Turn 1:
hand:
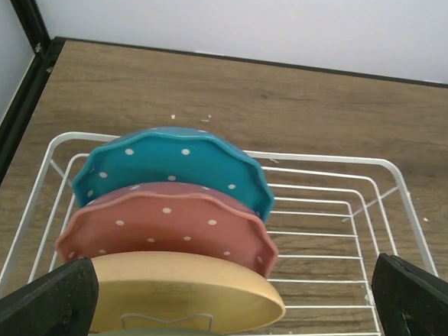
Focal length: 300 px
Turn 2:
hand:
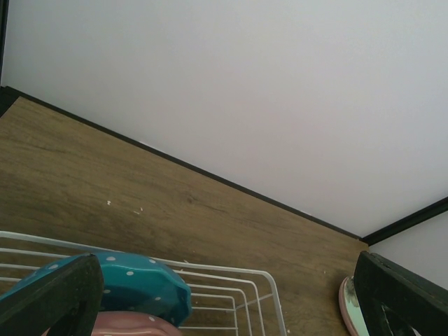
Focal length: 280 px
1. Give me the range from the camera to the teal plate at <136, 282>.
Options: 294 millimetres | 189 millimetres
294 millimetres
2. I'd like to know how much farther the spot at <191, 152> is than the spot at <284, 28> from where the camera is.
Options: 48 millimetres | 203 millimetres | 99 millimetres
203 millimetres
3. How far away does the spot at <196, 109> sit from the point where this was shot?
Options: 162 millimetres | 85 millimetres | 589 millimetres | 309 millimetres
589 millimetres
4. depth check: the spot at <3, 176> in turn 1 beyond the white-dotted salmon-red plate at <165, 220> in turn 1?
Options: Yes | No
Yes
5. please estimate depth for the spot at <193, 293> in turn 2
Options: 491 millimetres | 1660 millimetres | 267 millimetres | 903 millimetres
491 millimetres
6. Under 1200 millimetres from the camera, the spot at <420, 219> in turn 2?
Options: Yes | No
Yes
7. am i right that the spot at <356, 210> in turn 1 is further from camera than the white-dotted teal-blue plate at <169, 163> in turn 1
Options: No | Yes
Yes
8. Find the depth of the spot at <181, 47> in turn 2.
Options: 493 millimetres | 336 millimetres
493 millimetres
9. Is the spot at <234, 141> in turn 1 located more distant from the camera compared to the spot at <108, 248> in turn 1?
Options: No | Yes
Yes
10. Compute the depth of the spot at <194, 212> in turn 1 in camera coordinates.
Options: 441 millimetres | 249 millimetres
249 millimetres
